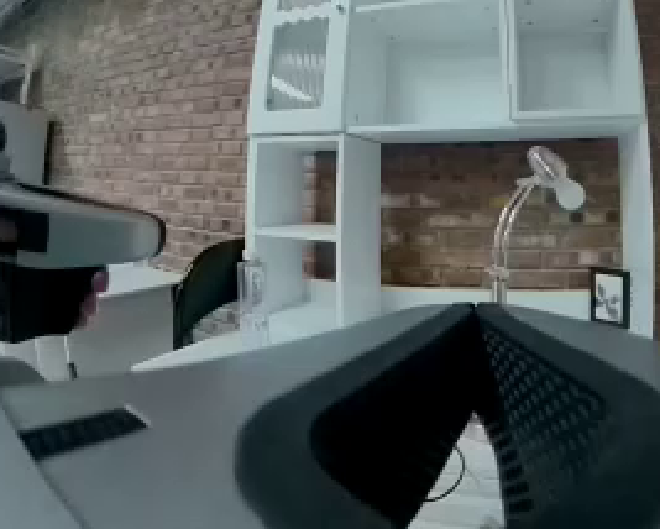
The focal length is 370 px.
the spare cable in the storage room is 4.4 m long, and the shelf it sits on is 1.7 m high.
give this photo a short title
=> gripper facing a white desk hutch
Any idea how far the brick wall at pixel (428, 221) is from the lamp at pixel (547, 166)? Report lengths in mm.
=> 620 millimeters
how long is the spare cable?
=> the spare cable is 4.4 m long.
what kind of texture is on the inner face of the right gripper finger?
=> it has a grid of small bumps or holes.
Say the depth of the lamp at pixel (547, 166). Report lengths in mm.
=> 504 millimeters
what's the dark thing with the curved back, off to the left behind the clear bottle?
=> it looks like a chair.
